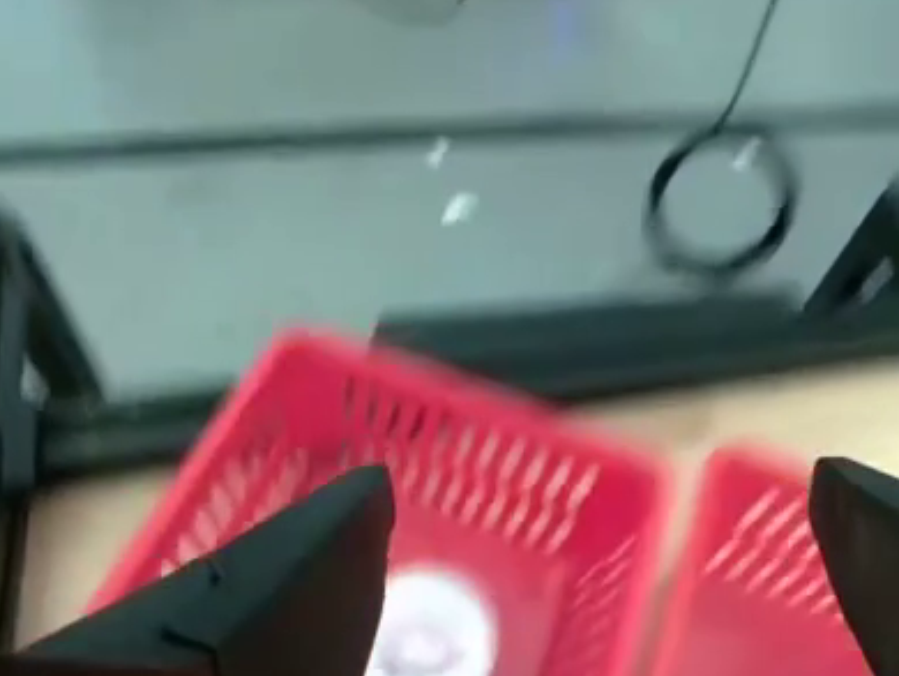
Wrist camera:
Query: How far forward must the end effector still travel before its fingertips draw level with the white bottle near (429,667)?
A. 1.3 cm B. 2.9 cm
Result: B.
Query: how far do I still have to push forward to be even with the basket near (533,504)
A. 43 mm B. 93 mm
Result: B.
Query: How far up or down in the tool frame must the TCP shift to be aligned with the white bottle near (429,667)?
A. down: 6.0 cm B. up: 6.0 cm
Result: A.
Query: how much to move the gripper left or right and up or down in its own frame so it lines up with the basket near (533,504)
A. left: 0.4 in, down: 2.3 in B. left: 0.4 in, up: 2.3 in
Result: A.
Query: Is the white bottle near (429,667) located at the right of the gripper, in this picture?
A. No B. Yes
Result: A.
